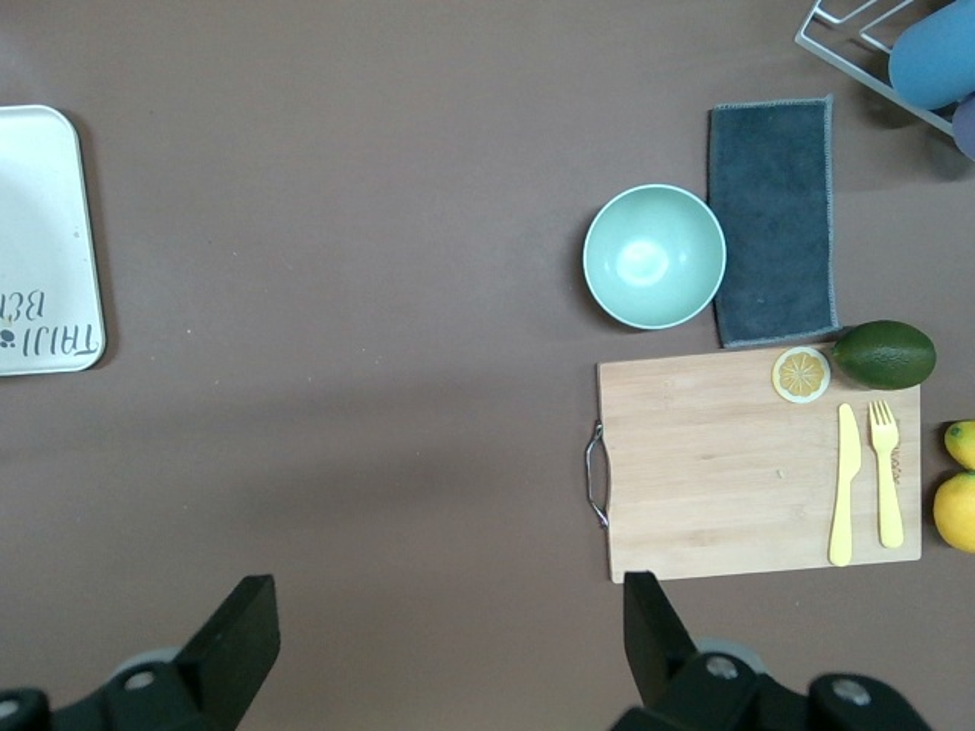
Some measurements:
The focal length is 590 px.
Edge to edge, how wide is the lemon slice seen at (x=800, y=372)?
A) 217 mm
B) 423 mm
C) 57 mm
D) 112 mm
C
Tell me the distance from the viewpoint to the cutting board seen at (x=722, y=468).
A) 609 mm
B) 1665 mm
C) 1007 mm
A
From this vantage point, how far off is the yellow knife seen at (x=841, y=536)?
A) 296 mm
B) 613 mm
B
